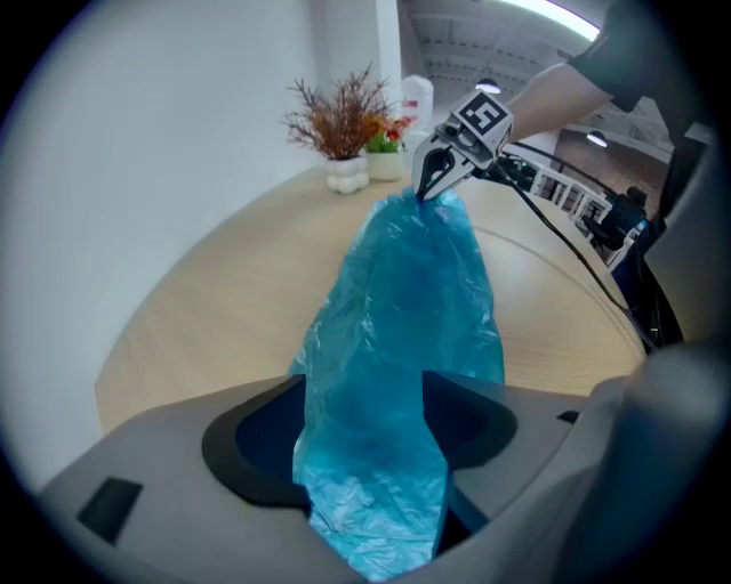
The camera is separated from the point at <291, 415> by 6.5 cm.
The camera is separated from the point at <442, 167> by 25.1 cm.
The camera is separated from the point at <313, 313> by 18.8 cm.
The camera is separated from the point at <330, 167> by 34.8 cm.
The camera is separated from the point at <266, 295> by 20.7 cm.
The camera is separated from the point at <471, 215> by 31.1 cm.
Seen from the camera, the point at <344, 196> lies at a depth of 38.8 cm.
In the real scene, the point at <330, 167> and the point at <471, 215> are separated by 33.1 cm, point to point.
